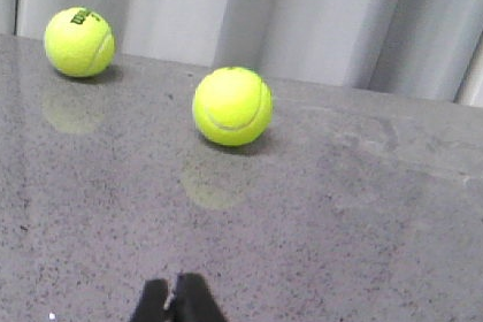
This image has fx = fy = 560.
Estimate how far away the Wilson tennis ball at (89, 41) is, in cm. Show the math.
Actual size ≈ 6.7 cm
Edge pixels: (44, 41), (114, 41)
Size in pixels = 114 − 44 = 70 px
Distance from the camera = focal length × actual size / size in pixels = 560 × 6.7 / 70 = 53.6 cm
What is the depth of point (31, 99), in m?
0.51
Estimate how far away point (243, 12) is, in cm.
64.4
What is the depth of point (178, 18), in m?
0.65
